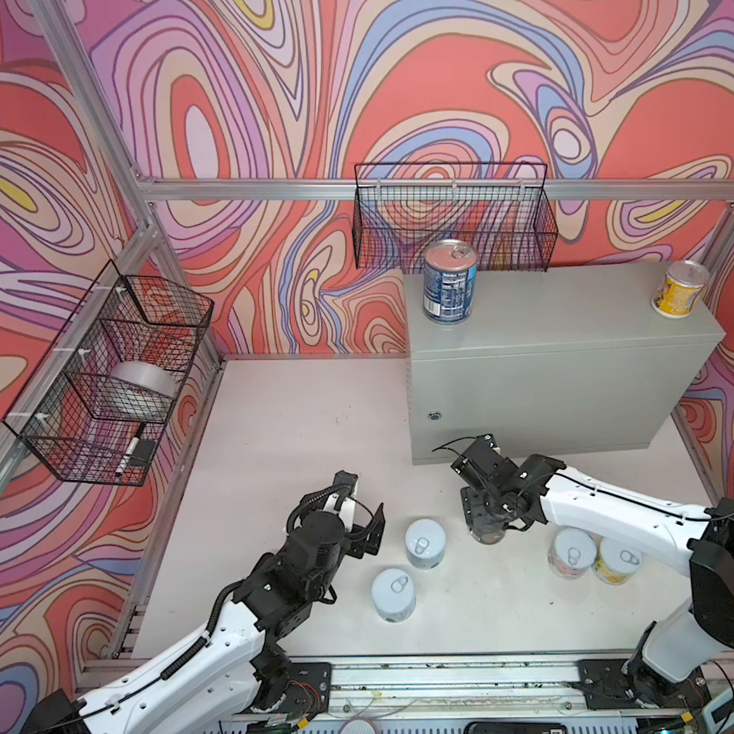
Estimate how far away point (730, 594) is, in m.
0.433
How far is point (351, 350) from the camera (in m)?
1.270
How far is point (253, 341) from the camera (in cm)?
123.7
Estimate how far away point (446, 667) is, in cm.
77.9
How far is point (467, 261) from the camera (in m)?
0.739
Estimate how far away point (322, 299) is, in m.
1.151
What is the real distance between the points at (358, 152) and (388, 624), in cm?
87.5
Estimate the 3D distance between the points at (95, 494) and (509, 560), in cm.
75.6
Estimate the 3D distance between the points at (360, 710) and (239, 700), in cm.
21.3
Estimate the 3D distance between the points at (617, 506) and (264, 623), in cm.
43.5
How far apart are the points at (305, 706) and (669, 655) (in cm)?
53.4
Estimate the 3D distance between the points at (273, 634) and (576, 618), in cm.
54.0
